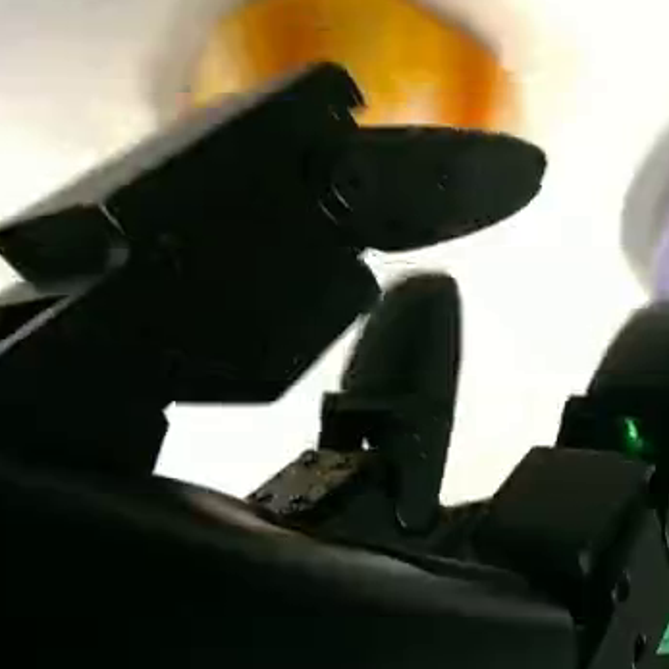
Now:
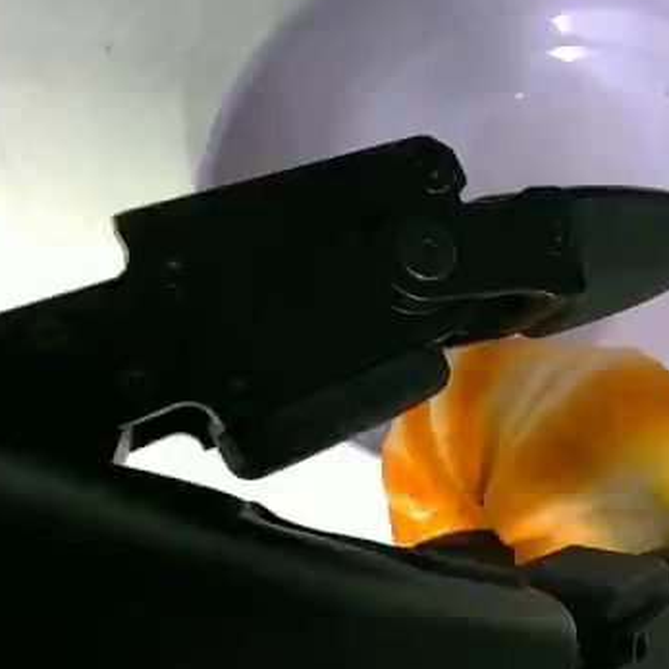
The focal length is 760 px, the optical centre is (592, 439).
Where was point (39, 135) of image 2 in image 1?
[539, 201]
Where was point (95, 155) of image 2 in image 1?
[567, 203]
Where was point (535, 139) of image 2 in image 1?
out of view
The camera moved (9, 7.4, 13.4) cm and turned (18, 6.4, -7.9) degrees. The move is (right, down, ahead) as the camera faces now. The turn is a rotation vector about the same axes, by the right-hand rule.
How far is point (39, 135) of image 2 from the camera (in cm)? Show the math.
Match in image 1: (539, 201)
Lens distortion: too large to triangulate
Depth by eye ~ 18.9 cm
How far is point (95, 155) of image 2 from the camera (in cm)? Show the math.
Match in image 1: (567, 203)
Lens distortion: too large to triangulate
Depth by eye ~ 19.5 cm
